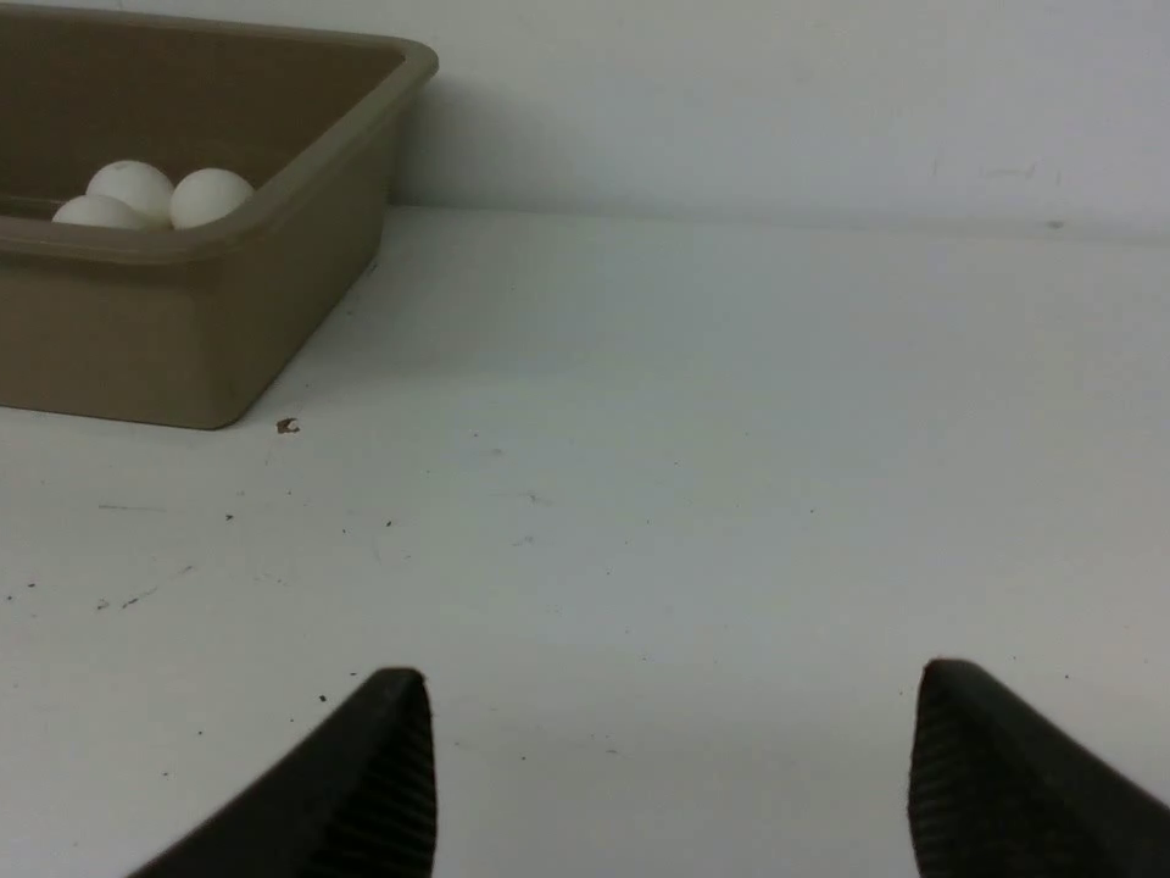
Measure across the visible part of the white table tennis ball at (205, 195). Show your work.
Physical span: about 3.6 cm
Endpoints: (170, 207), (246, 182)
Span in pixels = sqrt((246 - 170)^2 + (207 - 182)^2) = 80 px
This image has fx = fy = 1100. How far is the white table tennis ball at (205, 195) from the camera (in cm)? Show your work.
Distance = focal length * physical span / span in pixels = 1100 * 3.6 / 80 = 49.5 cm
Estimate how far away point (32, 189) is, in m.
0.568
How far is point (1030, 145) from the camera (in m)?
0.559
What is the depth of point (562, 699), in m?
0.315
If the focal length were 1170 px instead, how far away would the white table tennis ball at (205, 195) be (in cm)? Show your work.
Distance = focal length * physical span / span in pixels = 1170 * 3.6 / 80 = 52.6 cm
